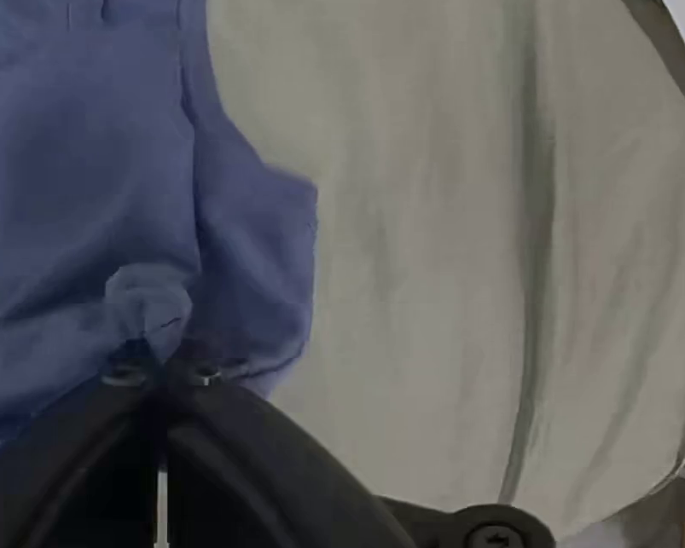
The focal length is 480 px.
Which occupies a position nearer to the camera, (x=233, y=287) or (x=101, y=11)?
(x=233, y=287)

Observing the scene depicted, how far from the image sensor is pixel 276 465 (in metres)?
0.07

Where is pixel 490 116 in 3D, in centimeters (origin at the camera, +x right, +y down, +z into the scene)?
(6.9, -6.5, 20.8)

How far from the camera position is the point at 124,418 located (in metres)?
0.08

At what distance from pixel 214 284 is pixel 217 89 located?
0.09 m

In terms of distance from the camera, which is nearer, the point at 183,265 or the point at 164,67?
the point at 183,265

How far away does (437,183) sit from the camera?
0.652 feet

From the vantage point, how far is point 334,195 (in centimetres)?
19.3

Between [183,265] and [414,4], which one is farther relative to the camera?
[414,4]

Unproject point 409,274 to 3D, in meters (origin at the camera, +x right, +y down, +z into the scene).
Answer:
(0.026, 0.001, 0.191)

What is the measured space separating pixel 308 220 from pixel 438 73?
0.302 ft

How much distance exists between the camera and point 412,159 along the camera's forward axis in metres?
0.20

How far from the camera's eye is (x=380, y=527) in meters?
0.06

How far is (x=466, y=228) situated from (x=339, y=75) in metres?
0.09

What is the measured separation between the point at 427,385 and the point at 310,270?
0.206ft

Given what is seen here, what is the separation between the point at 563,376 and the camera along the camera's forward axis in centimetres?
19.0

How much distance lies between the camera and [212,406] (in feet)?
0.27

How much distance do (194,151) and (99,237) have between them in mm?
51

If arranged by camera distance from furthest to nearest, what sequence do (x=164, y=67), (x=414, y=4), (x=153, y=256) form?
(x=414, y=4) > (x=164, y=67) > (x=153, y=256)

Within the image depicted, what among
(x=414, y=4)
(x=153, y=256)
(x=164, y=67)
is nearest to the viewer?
(x=153, y=256)

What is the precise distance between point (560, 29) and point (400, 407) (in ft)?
0.65

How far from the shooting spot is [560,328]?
19.3 cm

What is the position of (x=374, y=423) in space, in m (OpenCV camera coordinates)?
(0.014, 0.055, 0.179)
